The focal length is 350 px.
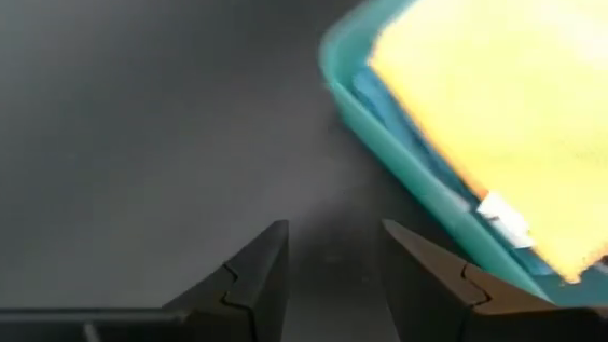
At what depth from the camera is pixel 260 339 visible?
0.212ft

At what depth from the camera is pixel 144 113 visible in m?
0.228

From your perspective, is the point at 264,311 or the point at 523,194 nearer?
the point at 264,311

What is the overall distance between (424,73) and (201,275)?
16.7cm

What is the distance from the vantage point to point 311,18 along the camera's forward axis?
0.230 m

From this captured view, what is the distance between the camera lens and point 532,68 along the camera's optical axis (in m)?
0.147

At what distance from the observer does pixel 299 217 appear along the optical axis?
0.212m

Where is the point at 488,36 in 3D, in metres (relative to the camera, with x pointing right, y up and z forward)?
(0.080, 0.058, 0.150)

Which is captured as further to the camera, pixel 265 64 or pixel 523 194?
pixel 265 64

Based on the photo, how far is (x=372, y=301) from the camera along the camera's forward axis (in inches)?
7.98

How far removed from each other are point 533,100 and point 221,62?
6.98 inches

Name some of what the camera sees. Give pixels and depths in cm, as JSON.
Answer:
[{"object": "turquoise towel", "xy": [408, 132], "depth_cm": 16.2}, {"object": "small white tag", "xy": [503, 219], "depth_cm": 14.6}]

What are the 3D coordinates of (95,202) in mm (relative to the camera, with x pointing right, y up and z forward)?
(-134, -20, 222)

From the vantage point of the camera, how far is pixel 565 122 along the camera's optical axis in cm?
14.4

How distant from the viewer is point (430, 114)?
0.516 ft

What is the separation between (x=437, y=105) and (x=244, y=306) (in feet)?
0.432

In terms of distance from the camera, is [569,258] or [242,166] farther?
[242,166]

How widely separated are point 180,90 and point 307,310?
0.161m
